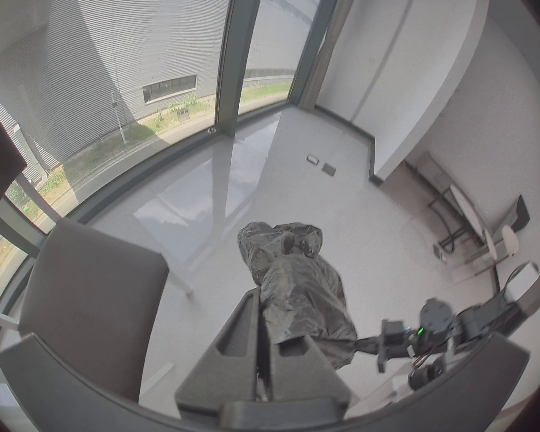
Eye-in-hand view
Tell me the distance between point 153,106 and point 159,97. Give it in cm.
7
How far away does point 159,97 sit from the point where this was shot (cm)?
68
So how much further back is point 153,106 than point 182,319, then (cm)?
11
